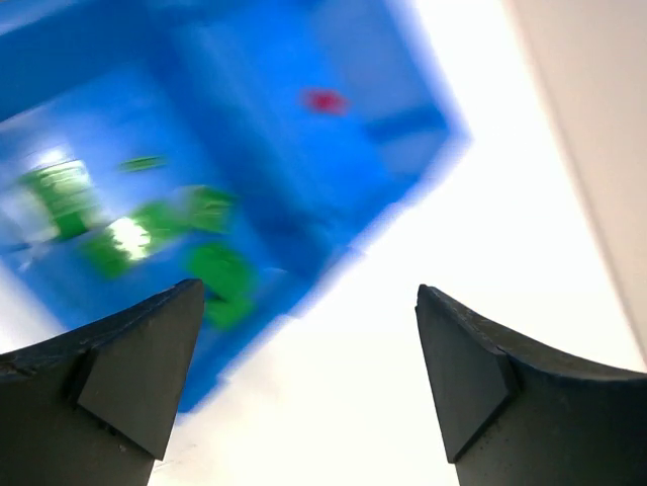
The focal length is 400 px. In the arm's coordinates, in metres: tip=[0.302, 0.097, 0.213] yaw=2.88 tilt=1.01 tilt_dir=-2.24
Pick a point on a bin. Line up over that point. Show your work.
Bin: at (404, 122)
Where the gripper would land: (185, 269)
Offset right in the picture ≈ 0.163 m
Offset up in the picture ≈ 0.125 m
Picture right, in the arm's axes = (cos(yaw), sin(yaw)) = (cos(2.88), sin(2.88)) = (-0.966, 0.259)
Picture up, in the arm's axes = (-sin(yaw), cos(yaw)) = (-0.259, -0.966)
Move = offset right * picture right + offset up * picture up = 0.163 * (-0.966, 0.259) + 0.125 * (-0.259, -0.966) = (-0.190, -0.079) m
Goal = tip + move = (0.302, 0.097) + (-0.190, -0.079) = (0.112, 0.018) m
Distance to move = sqrt((-0.190)^2 + (-0.079)^2) = 0.206 m
Lined up already (within 0.02 m)? 0.206 >= 0.02, so no
